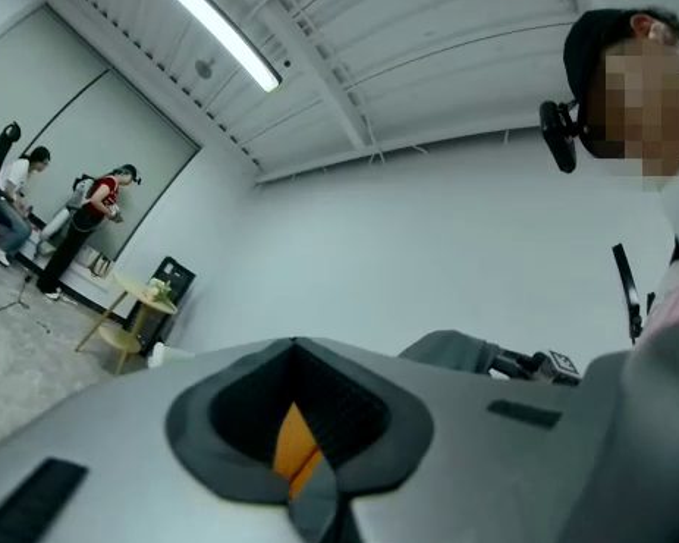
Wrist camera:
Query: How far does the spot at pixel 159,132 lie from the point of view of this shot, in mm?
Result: 1641mm or so.
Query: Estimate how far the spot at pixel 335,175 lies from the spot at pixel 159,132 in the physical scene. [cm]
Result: Around 211.4cm, point to point.
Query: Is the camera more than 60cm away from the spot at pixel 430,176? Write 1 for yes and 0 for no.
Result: 1
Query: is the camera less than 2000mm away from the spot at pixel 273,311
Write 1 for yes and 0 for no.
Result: 1
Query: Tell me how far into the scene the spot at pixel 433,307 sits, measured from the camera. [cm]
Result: Somewhere near 107.6cm.
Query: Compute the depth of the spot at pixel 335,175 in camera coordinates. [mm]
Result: Depth: 1982mm.
